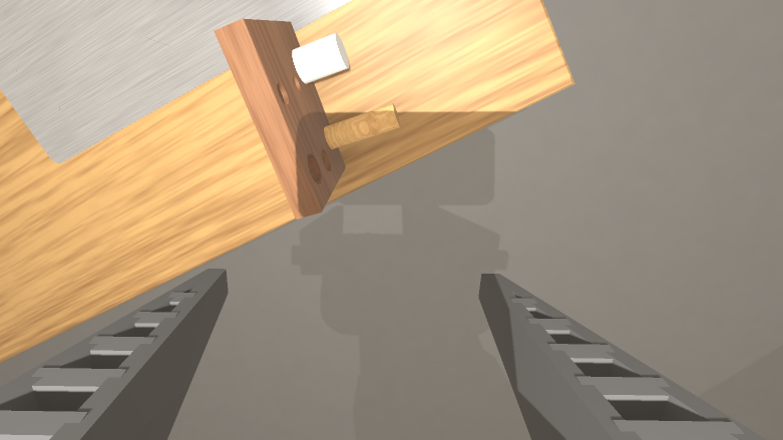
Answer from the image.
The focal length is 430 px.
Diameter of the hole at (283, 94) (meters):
0.016
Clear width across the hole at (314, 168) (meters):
0.023
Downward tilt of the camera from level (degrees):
65
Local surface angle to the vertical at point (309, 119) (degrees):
0
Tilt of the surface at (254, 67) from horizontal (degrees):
0
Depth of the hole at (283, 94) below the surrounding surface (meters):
0.004
